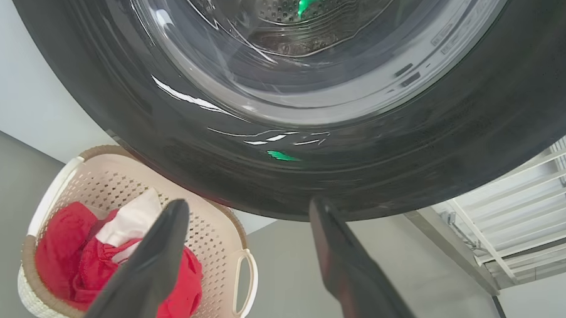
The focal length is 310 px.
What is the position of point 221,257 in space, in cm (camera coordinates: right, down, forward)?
(-11.2, 18.2, 53.9)

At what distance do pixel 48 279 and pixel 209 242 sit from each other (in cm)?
25.8

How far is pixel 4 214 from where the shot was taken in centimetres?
34.9

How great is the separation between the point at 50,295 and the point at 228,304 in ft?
0.89

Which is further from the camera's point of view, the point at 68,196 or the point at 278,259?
the point at 278,259

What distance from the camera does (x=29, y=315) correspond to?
325 millimetres

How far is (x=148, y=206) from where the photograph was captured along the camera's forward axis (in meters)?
0.46

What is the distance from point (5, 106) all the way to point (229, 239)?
1.263 ft

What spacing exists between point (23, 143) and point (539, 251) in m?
2.54

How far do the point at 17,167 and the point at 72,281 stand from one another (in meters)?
0.19

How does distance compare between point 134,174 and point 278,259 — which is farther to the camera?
point 278,259

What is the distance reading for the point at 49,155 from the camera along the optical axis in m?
0.43

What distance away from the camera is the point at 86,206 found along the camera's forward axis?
41.4 centimetres

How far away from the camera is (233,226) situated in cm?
51.7

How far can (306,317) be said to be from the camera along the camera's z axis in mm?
796

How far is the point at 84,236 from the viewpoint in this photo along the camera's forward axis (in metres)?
0.39

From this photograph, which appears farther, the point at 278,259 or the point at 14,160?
the point at 278,259

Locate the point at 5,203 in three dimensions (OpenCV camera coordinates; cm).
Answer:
(-36.9, 5.8, 35.5)

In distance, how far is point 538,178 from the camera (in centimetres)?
166.1

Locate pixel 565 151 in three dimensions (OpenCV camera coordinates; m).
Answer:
(1.318, -0.032, 1.508)

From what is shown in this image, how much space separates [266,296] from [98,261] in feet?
1.43
